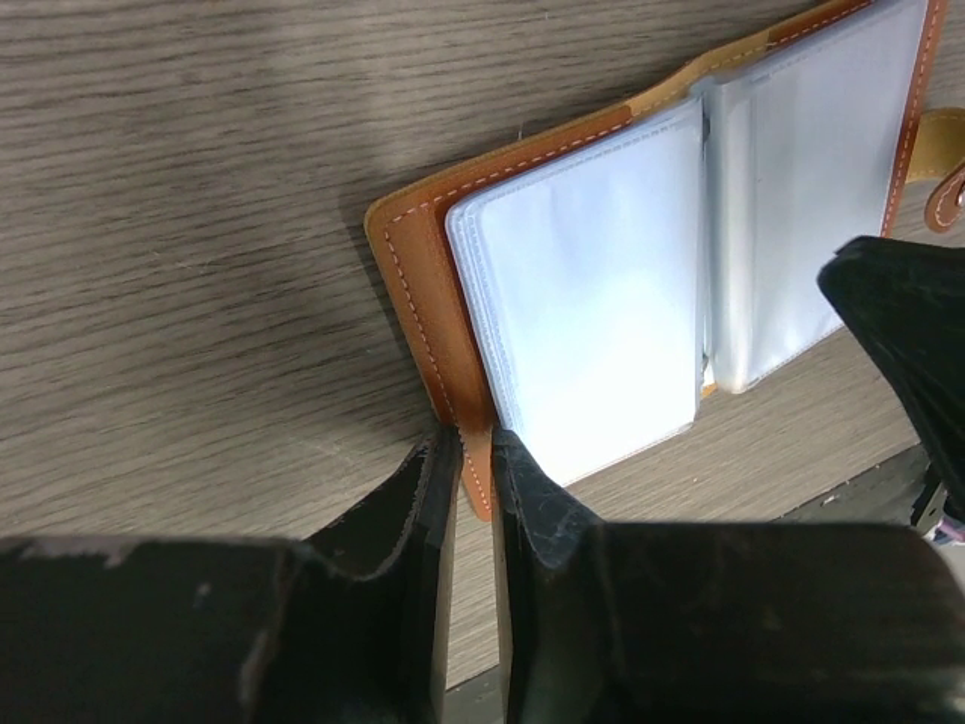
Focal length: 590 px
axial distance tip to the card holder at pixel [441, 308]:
0.3 in
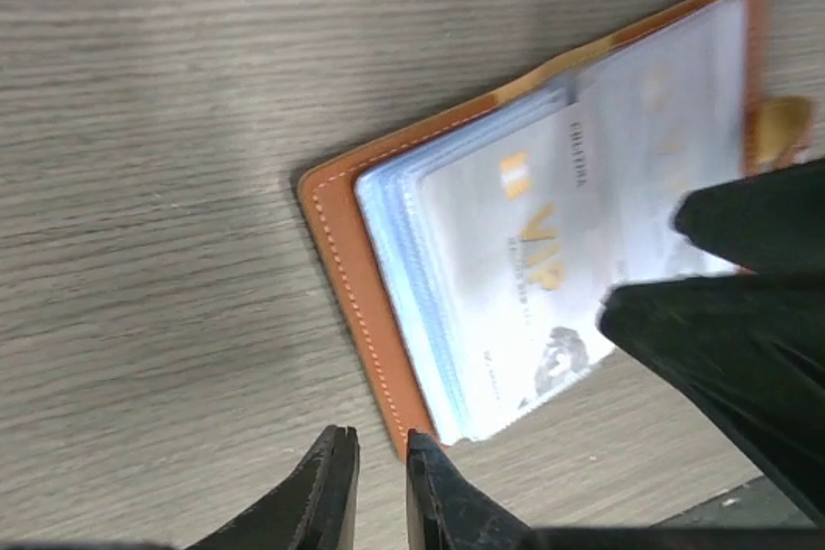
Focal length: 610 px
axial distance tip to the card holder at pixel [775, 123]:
4.3 in
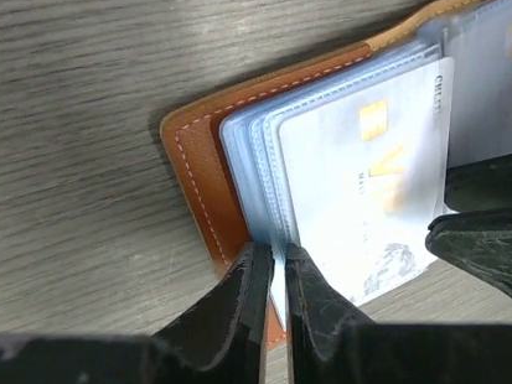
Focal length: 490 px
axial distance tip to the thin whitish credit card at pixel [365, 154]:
0.6 in
